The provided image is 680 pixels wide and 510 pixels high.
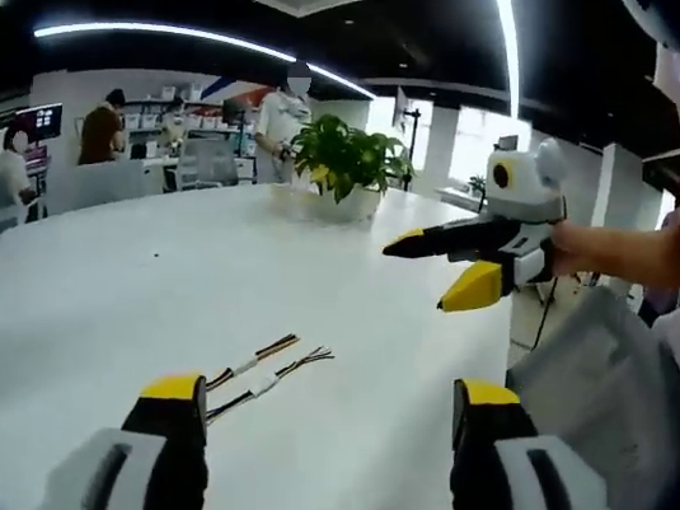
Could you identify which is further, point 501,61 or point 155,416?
point 501,61

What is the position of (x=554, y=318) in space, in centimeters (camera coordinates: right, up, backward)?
(213.5, -62.2, -196.9)

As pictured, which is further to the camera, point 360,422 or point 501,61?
point 501,61

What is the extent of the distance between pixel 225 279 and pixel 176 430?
0.375m

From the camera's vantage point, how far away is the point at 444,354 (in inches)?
12.54

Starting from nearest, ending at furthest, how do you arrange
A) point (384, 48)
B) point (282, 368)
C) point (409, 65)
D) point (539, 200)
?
point (539, 200)
point (282, 368)
point (384, 48)
point (409, 65)

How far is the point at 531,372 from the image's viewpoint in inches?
9.69

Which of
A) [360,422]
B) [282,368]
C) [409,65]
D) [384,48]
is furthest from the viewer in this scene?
[409,65]

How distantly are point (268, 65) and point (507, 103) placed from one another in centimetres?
516.1

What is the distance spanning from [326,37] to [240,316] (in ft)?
16.343

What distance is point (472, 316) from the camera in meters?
0.418

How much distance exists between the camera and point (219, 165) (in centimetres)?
220.2

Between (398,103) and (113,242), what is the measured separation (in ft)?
7.162

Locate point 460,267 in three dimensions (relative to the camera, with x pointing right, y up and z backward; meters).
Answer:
(0.305, -0.032, -0.629)

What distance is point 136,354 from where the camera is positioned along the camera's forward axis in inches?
8.61

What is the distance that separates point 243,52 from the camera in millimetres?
3912

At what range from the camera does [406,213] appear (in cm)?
116.5

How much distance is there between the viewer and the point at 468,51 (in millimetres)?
2956

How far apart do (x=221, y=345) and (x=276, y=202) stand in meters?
0.760

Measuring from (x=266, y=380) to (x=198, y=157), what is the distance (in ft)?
8.096

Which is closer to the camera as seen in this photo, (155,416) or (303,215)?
(155,416)

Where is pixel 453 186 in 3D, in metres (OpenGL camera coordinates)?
(2.448, 1.481, -5.307)

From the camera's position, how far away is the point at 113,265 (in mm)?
366
